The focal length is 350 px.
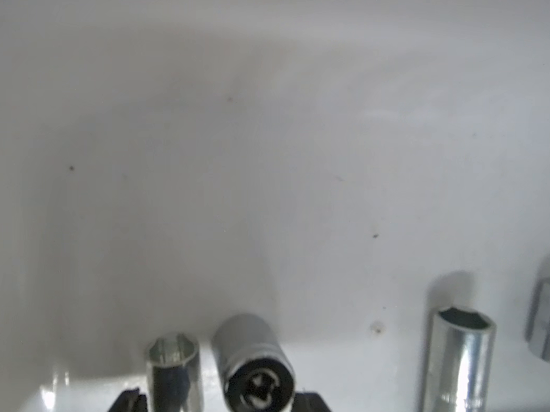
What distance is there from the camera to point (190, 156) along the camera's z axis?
0.305 ft

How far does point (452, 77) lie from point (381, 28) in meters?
0.025

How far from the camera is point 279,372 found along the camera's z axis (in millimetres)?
93

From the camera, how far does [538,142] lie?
0.124m

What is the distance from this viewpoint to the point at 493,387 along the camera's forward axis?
14.7 cm

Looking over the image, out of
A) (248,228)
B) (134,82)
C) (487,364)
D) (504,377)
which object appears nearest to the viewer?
(134,82)

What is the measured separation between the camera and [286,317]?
0.113 m

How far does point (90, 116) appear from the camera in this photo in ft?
0.269

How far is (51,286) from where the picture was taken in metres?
0.089

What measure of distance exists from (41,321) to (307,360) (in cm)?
8.3

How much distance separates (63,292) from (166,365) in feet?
0.113

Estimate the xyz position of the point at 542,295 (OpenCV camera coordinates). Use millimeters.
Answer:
(92, 30, 142)

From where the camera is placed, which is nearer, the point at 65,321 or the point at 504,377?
the point at 65,321

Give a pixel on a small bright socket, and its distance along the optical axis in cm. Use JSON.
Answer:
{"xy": [177, 381], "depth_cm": 9.1}

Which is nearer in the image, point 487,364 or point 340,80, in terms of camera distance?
point 340,80

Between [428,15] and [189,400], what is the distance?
0.382 ft

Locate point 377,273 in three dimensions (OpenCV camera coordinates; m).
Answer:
(0.031, 0.020, 0.120)

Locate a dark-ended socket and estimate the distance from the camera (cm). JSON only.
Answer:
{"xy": [257, 381], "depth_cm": 9.2}

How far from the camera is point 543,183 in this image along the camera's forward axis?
5.11 inches
